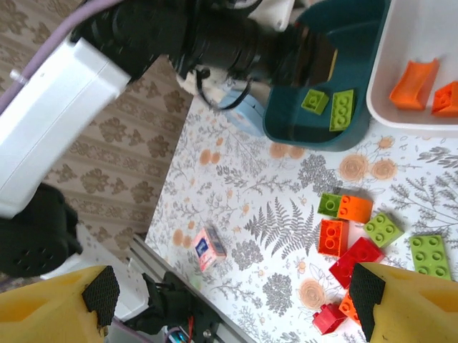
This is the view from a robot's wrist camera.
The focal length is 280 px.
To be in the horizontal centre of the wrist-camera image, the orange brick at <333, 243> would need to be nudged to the left.
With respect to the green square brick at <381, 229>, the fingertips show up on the left side of the frame.
